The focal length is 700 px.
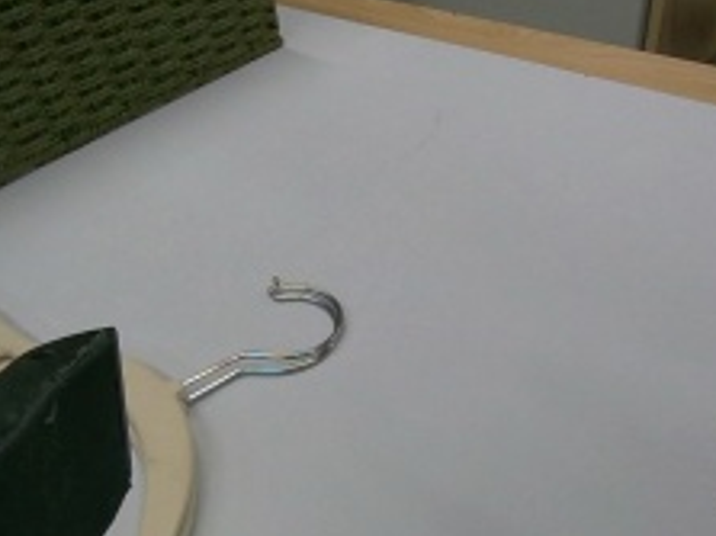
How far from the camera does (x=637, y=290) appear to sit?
0.298 metres

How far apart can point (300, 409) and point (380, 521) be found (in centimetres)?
5.9

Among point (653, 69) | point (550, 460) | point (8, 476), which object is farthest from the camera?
point (653, 69)

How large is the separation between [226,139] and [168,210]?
7.7cm

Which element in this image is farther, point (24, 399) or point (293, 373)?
point (293, 373)

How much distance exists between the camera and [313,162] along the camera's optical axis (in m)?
0.412

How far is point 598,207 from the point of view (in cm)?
34.7

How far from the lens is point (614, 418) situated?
0.247 meters

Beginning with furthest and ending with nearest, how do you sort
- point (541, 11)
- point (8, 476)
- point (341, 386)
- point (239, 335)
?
point (541, 11)
point (239, 335)
point (341, 386)
point (8, 476)

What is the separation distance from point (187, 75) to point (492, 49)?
232mm

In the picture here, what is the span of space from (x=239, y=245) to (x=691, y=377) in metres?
0.215

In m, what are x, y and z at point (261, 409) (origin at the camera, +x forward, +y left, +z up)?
(0.270, 0.037, -0.055)

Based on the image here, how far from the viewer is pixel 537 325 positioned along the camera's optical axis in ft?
0.948

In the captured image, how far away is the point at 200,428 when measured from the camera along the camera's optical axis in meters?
0.266

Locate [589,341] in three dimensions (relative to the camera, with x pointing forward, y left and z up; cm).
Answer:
(27.8, -9.3, -3.0)

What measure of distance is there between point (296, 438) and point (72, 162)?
0.274m

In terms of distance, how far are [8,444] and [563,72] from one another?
45.8 cm

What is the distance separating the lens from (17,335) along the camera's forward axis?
0.314m

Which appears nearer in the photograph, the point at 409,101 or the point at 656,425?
the point at 656,425

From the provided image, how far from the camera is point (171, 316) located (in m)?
0.319

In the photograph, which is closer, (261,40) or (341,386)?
(341,386)

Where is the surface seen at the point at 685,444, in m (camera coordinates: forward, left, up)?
(0.236, -0.113, -0.061)

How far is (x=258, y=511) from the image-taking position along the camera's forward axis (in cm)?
23.4
